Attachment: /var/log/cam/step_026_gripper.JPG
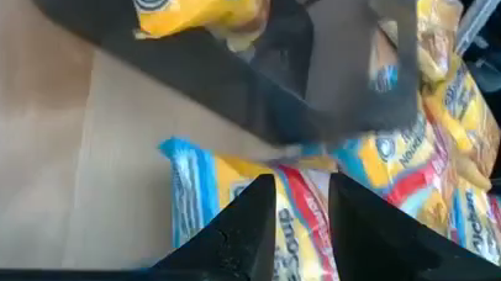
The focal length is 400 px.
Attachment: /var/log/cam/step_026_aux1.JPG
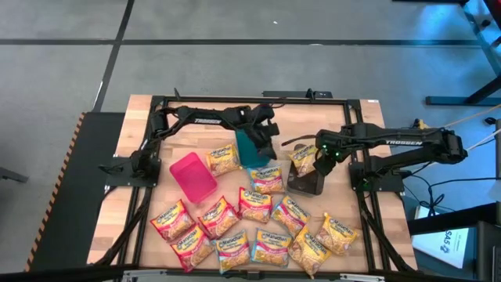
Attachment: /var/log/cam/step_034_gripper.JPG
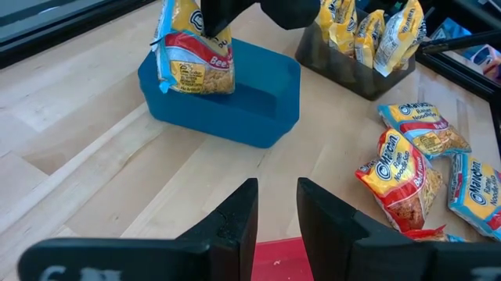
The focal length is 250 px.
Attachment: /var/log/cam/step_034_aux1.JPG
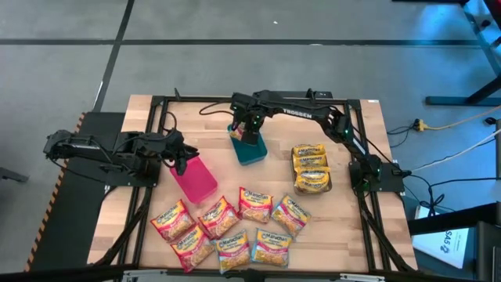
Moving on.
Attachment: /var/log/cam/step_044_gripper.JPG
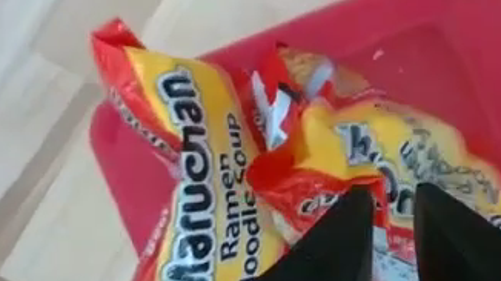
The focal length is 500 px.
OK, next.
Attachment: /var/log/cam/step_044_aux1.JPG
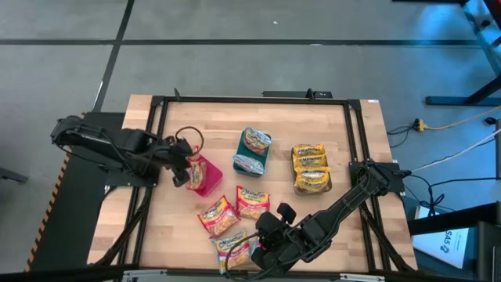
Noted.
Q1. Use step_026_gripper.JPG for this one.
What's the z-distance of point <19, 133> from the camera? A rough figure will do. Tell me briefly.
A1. About 161 millimetres from the camera.

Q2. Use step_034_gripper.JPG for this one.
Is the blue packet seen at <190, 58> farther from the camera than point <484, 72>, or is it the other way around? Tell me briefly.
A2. Point <484, 72> is further away.

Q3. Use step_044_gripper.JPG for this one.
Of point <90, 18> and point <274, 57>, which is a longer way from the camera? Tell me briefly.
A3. Point <90, 18> is further.

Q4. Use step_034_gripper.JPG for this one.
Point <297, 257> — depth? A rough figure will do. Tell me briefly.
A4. 269 millimetres or so.

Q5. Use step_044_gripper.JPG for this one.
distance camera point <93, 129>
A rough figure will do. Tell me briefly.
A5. I'd estimate 276 millimetres.

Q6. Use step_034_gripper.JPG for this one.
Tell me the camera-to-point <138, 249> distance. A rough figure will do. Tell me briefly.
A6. It's about 35 millimetres away.

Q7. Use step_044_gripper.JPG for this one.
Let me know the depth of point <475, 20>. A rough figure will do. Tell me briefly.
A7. Depth: 228 millimetres.

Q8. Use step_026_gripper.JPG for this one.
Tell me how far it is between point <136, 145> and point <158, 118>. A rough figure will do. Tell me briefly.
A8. Somewhere around 20 millimetres.

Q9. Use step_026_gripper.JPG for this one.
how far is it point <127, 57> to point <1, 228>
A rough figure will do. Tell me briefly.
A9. I'd say 91 millimetres.

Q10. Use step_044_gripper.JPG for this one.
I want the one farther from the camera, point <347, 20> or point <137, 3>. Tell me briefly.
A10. Point <137, 3>, it's more distant.

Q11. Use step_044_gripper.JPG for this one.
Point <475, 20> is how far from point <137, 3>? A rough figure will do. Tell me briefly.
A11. About 177 millimetres.

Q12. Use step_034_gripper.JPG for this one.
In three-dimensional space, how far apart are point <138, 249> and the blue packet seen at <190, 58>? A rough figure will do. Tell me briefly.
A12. 264 millimetres

